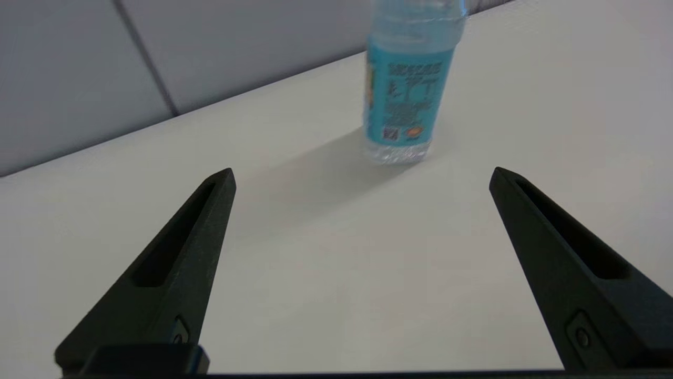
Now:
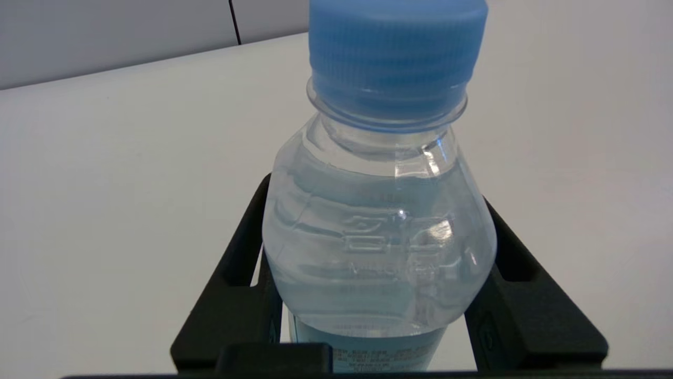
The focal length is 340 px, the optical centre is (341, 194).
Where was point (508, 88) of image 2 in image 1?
[502, 135]
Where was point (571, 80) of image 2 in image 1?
[569, 115]
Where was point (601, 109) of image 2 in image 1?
[609, 152]
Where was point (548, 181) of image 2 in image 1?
hidden
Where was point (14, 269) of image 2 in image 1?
out of view
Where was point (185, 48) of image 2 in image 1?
[113, 127]
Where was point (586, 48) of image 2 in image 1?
[577, 67]
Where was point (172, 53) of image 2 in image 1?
[98, 136]
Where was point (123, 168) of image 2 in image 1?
[42, 329]
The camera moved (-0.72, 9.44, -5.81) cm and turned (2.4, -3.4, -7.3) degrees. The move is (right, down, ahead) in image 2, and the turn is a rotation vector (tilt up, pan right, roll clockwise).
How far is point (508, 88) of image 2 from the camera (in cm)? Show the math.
Same point in image 1: (502, 135)
Lens distortion: small
Corrected for the turn = (502, 135) rotated by (-2.4, 3.4, 7.3) degrees = (532, 171)
Disparity in y = 171 - 88 = 83 px
Pixels from centre = 171 - 194 = -23 px
Depth = (focal length * move down - pixels from centre * move ahead) / disparity = (340 * 9.44 - (-23) * (-5.81)) / 83 = (3209.6 - 133.63) / 83 = 3075.97 / 83 = 37.1 cm
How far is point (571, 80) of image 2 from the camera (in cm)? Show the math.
Same point in image 1: (569, 115)
Lens distortion: small
Corrected for the turn = (569, 115) rotated by (-2.4, 3.4, 7.3) degrees = (605, 159)
Disparity in y = 159 - 80 = 79 px
Pixels from centre = 159 - 194 = -35 px
Depth = (focal length * move down - pixels from centre * move ahead) / disparity = (340 * 9.44 - (-35) * (-5.81)) / 79 = (3209.6 - 203.35) / 79 = 3006.25 / 79 = 38.1 cm
